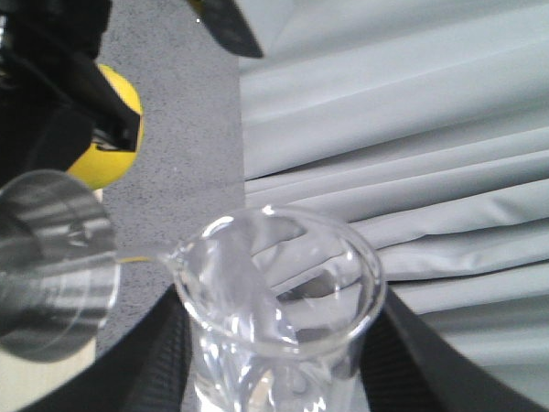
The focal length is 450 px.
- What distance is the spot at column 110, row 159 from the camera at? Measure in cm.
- It's roughly 29.7 cm from the lens.
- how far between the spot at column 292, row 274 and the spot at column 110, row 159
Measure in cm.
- approx 21.3 cm
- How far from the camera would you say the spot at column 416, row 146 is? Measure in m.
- 0.643 m or so.
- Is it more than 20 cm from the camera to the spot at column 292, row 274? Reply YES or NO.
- NO.
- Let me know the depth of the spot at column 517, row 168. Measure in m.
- It's roughly 0.551 m from the lens.
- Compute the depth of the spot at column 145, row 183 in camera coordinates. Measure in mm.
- I'd estimate 453 mm.
